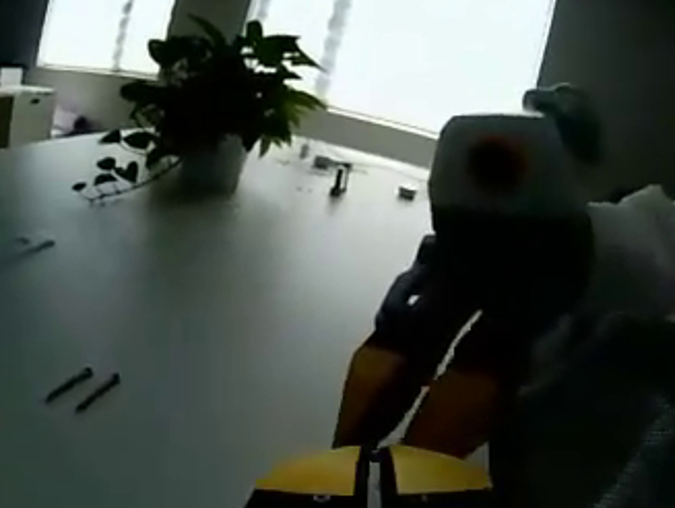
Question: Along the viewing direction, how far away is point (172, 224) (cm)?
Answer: 66.2 cm

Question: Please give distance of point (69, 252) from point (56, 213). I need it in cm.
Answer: 15.5 cm

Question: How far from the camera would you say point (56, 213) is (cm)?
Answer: 59.1 cm

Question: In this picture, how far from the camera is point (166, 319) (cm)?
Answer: 42.1 cm

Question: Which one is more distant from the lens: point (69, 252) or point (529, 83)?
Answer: point (529, 83)

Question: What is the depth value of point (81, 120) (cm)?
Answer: 310.4 cm

